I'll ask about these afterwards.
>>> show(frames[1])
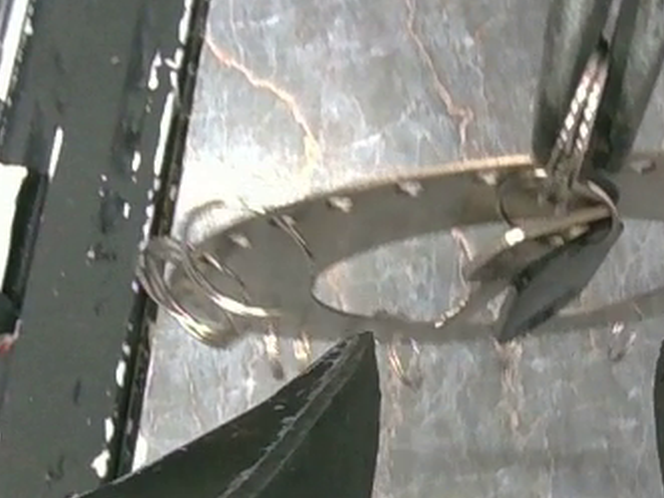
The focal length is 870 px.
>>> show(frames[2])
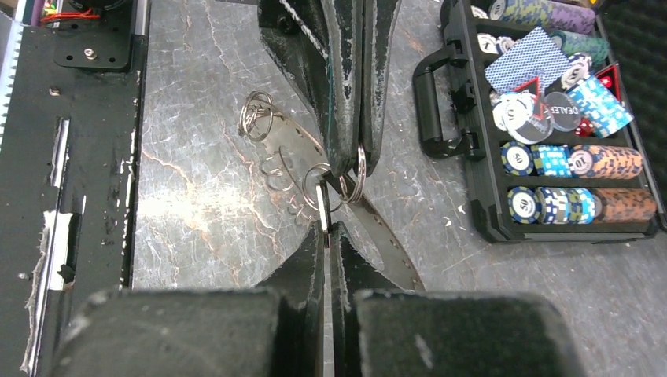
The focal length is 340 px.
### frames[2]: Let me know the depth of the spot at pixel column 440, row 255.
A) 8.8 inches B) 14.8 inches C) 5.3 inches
B) 14.8 inches

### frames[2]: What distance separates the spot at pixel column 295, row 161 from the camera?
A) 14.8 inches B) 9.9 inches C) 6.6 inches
A) 14.8 inches

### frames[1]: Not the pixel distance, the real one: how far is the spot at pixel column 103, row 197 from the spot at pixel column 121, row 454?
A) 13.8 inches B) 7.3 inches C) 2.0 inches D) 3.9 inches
D) 3.9 inches

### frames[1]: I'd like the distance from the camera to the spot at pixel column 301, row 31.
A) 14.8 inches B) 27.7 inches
A) 14.8 inches

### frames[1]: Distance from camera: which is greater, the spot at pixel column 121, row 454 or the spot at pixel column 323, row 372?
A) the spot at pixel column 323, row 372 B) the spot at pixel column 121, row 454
B) the spot at pixel column 121, row 454

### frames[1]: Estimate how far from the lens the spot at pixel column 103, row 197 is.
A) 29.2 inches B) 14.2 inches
B) 14.2 inches

